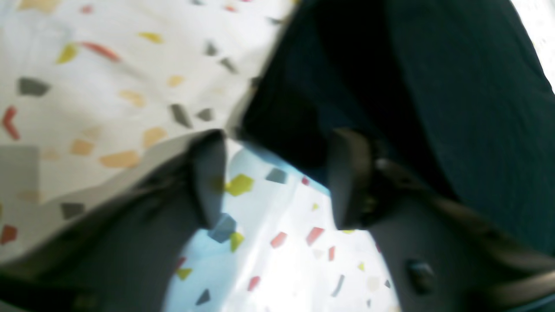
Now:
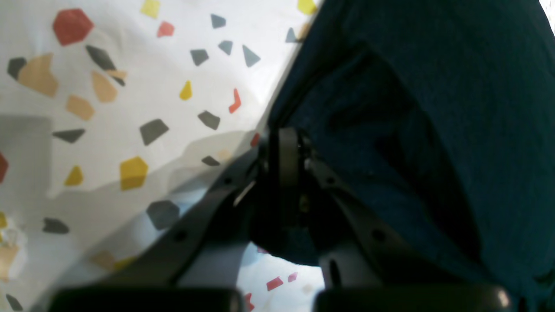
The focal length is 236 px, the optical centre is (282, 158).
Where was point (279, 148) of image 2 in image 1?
moved
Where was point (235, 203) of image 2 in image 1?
on the gripper
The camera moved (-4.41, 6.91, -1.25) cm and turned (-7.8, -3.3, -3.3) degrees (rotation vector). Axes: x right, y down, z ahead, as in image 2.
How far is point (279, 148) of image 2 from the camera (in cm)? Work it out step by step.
Match in image 1: it moved, so can't triangulate
Depth by eye ≈ 10.2 cm
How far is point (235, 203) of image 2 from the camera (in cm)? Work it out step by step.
Match in image 1: it moves with the camera, so can't triangulate
Depth by eye ≈ 7.8 cm
